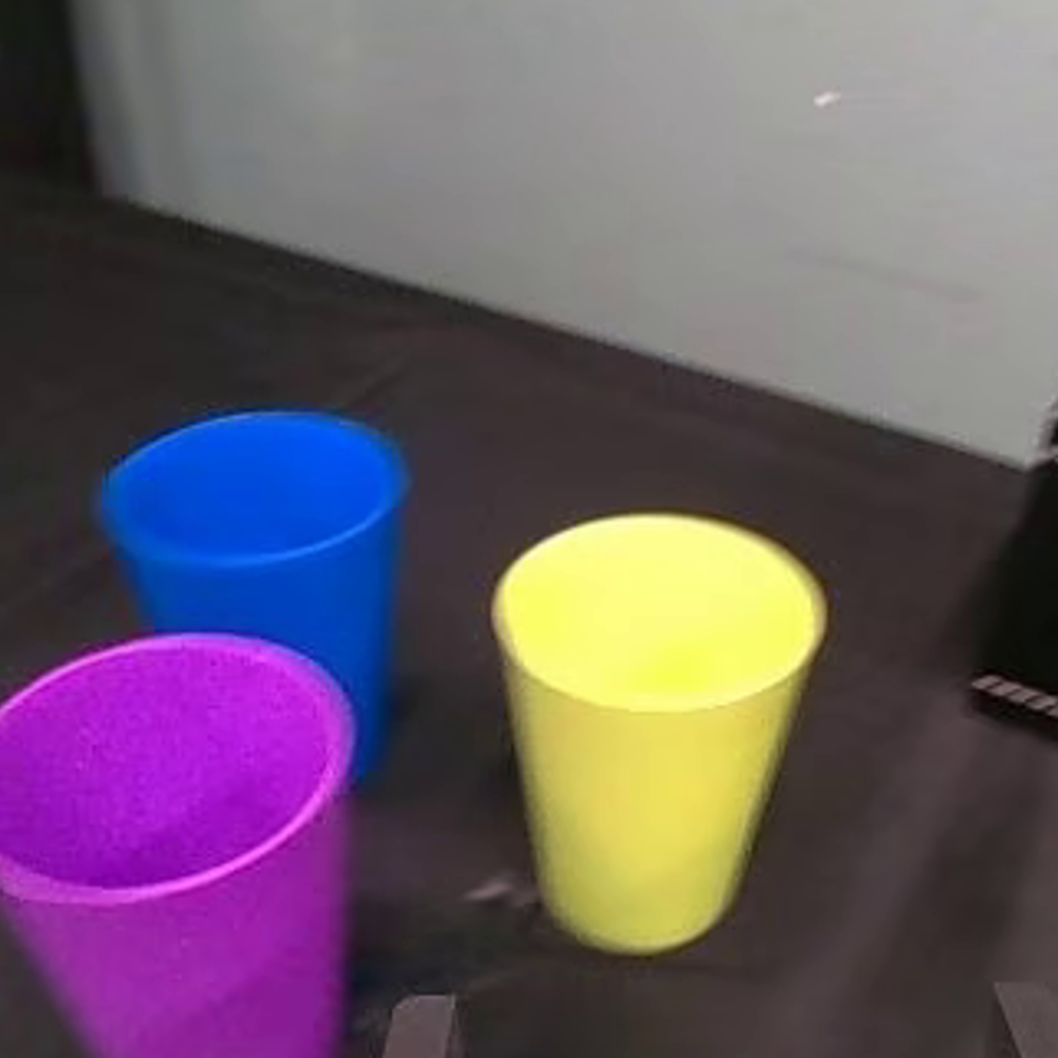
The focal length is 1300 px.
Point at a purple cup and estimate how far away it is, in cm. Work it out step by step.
Pixel: (143, 809)
Opposite edges: (73, 662), (336, 1050)
Size in the image = sqrt((336 - 73)**2 + (1050 - 662)**2) = 469 px
Actual size ~ 9.2 cm
Distance = focal length * actual size / size in the image = 1300 * 9.2 / 469 = 25.5 cm
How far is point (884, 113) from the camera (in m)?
0.701
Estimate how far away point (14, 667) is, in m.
0.361
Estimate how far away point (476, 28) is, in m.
0.805
